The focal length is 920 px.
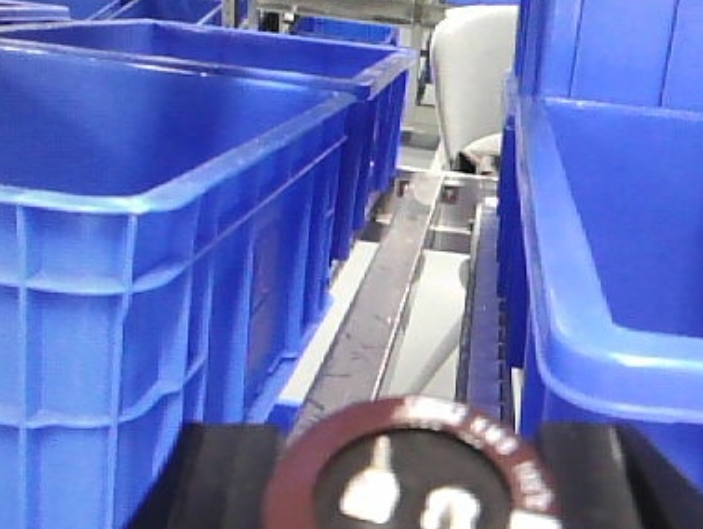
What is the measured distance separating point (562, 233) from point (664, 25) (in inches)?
15.26

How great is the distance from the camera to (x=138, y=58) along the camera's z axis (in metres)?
0.71

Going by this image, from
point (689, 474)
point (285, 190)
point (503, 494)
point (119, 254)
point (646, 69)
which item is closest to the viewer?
point (503, 494)

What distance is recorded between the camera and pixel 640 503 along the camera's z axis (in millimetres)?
94

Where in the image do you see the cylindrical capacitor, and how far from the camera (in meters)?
[417, 524], 0.087 meters

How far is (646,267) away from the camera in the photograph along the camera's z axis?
2.179ft

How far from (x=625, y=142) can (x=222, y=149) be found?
302 millimetres

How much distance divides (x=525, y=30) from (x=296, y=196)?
0.889 ft

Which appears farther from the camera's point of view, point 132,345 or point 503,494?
point 132,345

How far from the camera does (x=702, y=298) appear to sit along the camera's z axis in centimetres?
66.1

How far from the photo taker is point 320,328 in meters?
0.71

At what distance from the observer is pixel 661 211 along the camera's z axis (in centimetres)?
65.2

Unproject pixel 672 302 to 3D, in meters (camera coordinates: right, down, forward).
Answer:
(0.237, 0.028, 0.667)

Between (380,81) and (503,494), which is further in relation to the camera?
(380,81)

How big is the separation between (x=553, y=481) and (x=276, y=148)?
35.5cm

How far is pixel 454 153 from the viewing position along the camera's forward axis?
165.2 centimetres

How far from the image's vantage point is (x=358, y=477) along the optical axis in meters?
0.09

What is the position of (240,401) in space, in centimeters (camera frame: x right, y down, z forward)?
(-5.5, 6.9, 47.0)
